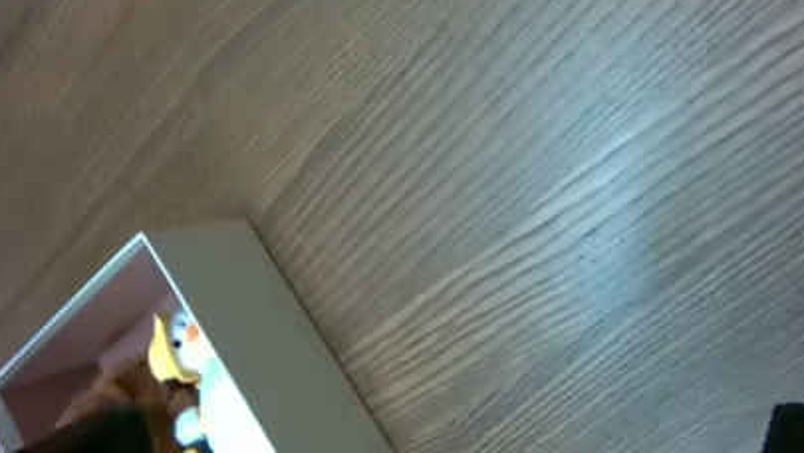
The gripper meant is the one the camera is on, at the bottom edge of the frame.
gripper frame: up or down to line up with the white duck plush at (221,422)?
down

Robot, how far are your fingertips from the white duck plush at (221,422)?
12.8 inches

